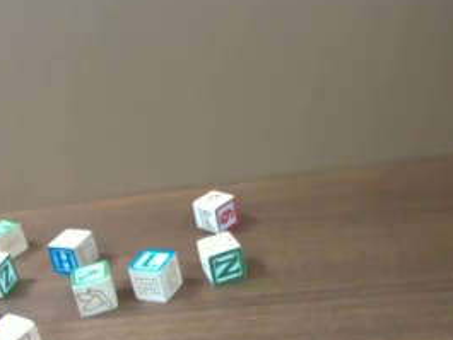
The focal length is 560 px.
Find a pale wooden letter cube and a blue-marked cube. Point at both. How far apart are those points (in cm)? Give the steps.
Pale wooden letter cube: at (91, 281), depth ≈ 44.0 cm
Blue-marked cube: at (156, 267), depth ≈ 43.9 cm
Gap in the image plane ≈ 5.3 cm
Depth gap = 44.0 - 43.9 = 0.1 cm
Total distance = sqrt(gap in the image plane^2 + depth gap^2) = sqrt(5.3^2 + 0.1^2) = 5.3 cm
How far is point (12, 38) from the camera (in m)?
0.577
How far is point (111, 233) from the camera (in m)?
0.572
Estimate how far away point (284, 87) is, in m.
0.598
